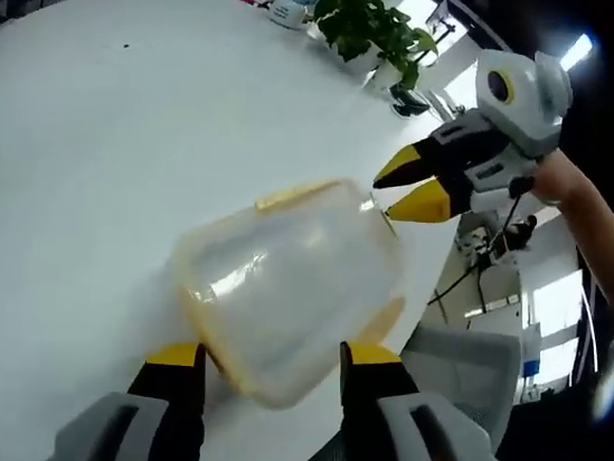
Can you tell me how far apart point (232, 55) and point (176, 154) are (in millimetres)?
258

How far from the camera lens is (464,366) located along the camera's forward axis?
218mm

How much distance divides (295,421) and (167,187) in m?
0.24

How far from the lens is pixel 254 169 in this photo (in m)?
0.24

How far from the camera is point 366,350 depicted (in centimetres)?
9.5

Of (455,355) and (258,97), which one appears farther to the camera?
(258,97)

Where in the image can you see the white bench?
(77,153)

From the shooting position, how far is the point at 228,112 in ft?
0.83

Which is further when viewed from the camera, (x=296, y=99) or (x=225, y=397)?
(x=296, y=99)

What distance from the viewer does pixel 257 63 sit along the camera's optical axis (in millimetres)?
339

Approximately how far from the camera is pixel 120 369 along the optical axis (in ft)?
0.35

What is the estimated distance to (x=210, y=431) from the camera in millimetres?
121

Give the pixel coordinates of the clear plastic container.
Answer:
(287,285)

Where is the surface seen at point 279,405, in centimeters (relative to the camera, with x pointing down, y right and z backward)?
(14.4, -2.0, -15.6)

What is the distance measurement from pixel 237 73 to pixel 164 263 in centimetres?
30.3

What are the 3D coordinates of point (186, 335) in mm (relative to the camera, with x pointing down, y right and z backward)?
(77, -87, -146)

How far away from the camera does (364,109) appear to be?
0.48 metres

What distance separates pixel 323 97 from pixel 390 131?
0.669ft

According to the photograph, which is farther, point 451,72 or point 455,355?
point 451,72
